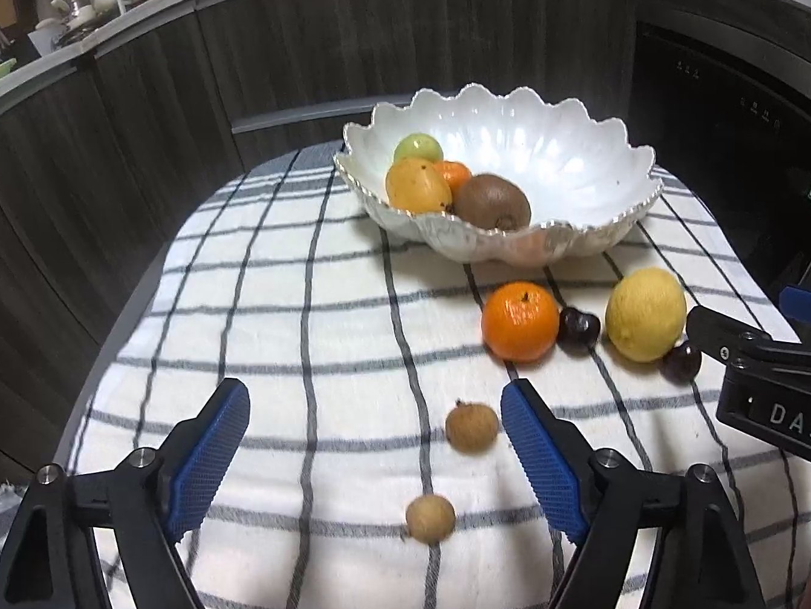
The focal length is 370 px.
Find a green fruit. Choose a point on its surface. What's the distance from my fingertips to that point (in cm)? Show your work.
Where the fingertips would meet: at (374, 380), depth: about 13.1 cm
Green fruit: at (417, 148), depth: about 32.5 cm
Forward = object depth - fingertip depth = 32.5 - 13.1 = 19.4 cm
Right of the fingertips: about 4.0 cm
Down from the fingertips: about -15.9 cm
Straight-line distance = sqrt(forward^2 + right^2 + down^2) = sqrt(19.4^2 + 4.0^2 + (-15.9)^2) = 25.4 cm
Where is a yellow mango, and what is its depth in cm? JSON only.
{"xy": [417, 185], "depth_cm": 26.7}
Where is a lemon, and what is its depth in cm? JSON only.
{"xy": [646, 314], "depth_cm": 16.7}
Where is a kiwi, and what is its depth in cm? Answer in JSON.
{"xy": [493, 202], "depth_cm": 24.5}
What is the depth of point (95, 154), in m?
0.761
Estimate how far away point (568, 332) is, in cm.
20.1
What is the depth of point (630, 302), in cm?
17.6
